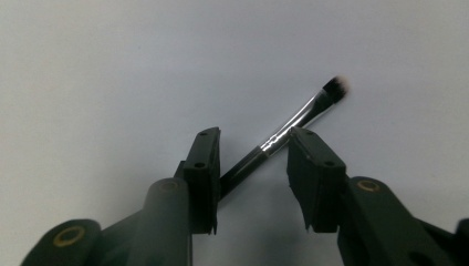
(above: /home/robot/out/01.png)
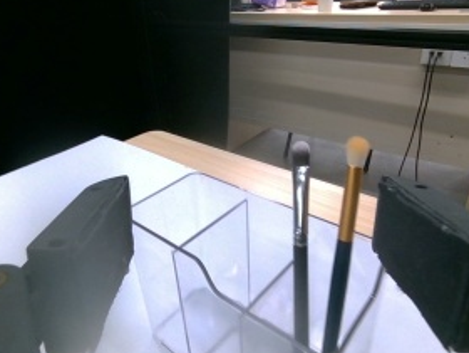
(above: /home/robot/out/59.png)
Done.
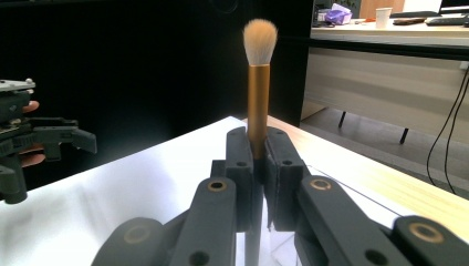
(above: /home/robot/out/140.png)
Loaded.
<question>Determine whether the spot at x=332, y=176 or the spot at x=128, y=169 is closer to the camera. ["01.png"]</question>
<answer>The spot at x=332, y=176</answer>
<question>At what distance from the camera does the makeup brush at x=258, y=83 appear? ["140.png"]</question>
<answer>3.4 inches</answer>
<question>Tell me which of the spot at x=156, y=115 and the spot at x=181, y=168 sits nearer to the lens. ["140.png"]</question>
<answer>The spot at x=181, y=168</answer>
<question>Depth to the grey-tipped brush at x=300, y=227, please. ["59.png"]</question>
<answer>7.3 inches</answer>
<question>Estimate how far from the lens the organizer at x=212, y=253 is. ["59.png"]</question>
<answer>7.8 inches</answer>
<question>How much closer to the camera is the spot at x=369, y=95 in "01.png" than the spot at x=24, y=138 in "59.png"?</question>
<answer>43.5 inches</answer>
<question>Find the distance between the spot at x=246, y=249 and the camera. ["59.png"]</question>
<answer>8.9 inches</answer>
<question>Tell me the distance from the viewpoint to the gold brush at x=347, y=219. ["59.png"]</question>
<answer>6.8 inches</answer>
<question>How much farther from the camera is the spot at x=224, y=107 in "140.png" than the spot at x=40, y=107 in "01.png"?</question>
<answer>57.6 inches</answer>
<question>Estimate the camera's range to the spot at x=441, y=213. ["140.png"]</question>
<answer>12.8 inches</answer>
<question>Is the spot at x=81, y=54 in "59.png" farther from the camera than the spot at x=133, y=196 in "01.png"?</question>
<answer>Yes</answer>
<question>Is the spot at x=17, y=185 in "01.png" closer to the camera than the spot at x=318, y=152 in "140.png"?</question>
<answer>Yes</answer>
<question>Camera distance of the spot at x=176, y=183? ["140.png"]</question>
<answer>16.0 inches</answer>
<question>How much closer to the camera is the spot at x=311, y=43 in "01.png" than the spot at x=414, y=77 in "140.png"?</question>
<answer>41.8 inches</answer>
